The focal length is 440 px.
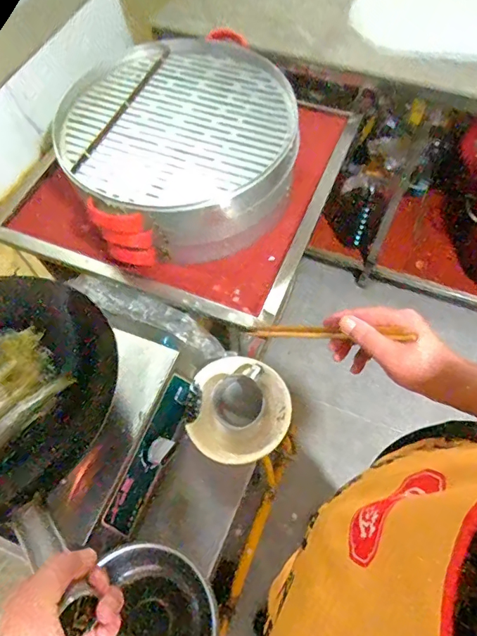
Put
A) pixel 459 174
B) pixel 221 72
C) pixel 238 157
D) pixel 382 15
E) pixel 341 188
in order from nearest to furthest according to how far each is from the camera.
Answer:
1. pixel 238 157
2. pixel 221 72
3. pixel 382 15
4. pixel 459 174
5. pixel 341 188

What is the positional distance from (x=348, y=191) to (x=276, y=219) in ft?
2.52

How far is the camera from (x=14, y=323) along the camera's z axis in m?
0.67

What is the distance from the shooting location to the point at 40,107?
0.92m

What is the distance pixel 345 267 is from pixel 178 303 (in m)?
0.92

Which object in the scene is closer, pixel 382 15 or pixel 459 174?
pixel 382 15

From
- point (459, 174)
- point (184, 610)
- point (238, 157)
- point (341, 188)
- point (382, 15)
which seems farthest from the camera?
point (341, 188)

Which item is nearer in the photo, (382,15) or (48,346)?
(48,346)

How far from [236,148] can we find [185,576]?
2.288ft

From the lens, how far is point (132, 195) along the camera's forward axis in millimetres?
758

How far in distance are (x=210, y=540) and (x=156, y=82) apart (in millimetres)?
833

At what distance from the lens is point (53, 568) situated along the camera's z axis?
32.5cm

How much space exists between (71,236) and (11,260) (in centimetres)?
27.9

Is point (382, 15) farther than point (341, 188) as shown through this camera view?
No

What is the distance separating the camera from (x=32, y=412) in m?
0.61

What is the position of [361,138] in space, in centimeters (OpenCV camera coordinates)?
(39.4, -57.2, 141.0)

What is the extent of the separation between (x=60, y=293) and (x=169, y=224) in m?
0.22

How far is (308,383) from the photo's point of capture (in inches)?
54.47

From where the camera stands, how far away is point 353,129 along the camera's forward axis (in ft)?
3.22

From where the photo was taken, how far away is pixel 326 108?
3.197 ft

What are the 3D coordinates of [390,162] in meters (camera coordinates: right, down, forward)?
(0.491, -0.503, 1.430)

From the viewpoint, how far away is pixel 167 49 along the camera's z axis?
2.952 feet

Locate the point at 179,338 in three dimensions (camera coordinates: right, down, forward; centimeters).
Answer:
(-10.8, 3.6, 79.9)
